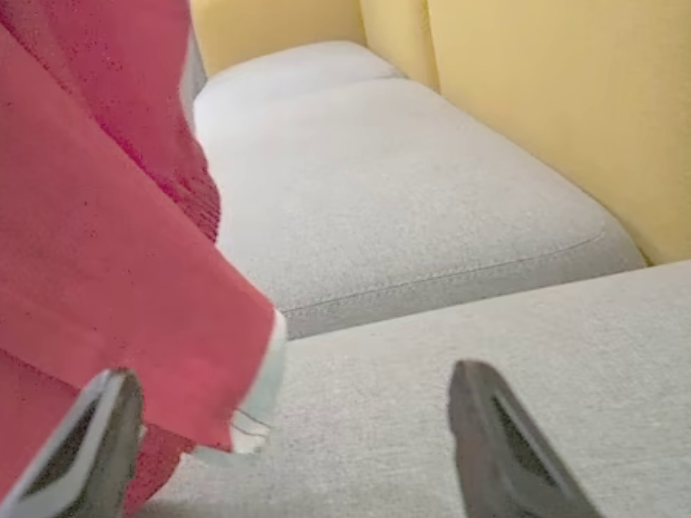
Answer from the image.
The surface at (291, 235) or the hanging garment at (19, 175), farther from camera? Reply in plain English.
I'd go with the surface at (291, 235).
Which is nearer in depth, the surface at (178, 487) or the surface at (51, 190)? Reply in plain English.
That's the surface at (51, 190).
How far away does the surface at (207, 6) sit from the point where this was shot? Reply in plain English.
Depth: 109.3 inches.
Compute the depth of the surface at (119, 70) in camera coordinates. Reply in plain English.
Estimated at 9.4 inches.
